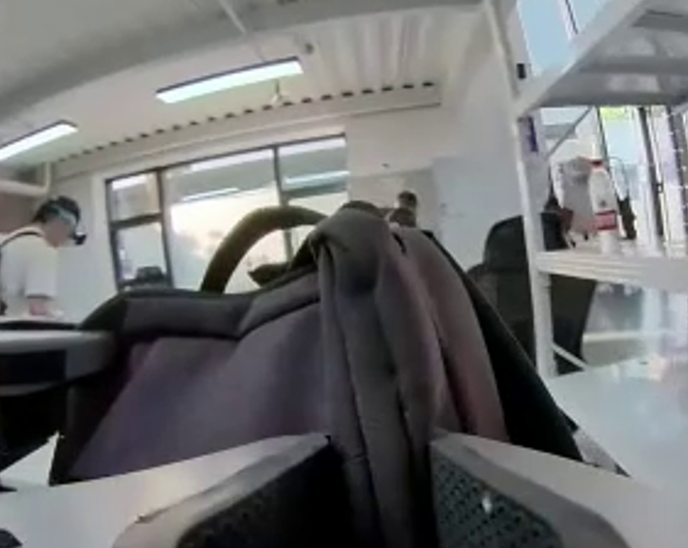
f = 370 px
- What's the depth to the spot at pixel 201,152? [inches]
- 185 in
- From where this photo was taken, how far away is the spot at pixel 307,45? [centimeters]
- 291 cm
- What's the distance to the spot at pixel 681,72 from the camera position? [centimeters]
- 61 cm
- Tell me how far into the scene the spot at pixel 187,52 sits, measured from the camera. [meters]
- 2.35 m
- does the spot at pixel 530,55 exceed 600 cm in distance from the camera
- No
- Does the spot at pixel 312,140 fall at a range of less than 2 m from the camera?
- No
